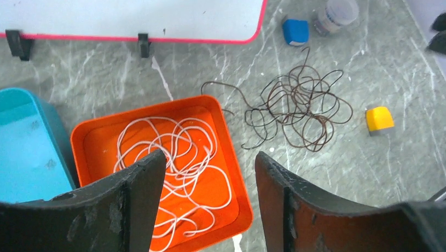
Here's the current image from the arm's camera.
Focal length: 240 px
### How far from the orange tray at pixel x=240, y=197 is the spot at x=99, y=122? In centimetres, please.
About 20.9 cm apart.

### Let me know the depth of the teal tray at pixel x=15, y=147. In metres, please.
It's roughly 0.288 m from the lens.

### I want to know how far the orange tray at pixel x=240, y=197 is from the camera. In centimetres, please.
Around 32.9 cm.

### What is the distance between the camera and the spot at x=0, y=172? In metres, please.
The depth is 0.279 m.

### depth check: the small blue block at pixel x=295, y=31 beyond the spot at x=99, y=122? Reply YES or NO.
YES.

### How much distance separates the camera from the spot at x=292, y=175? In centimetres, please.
I'd estimate 10.1 cm.

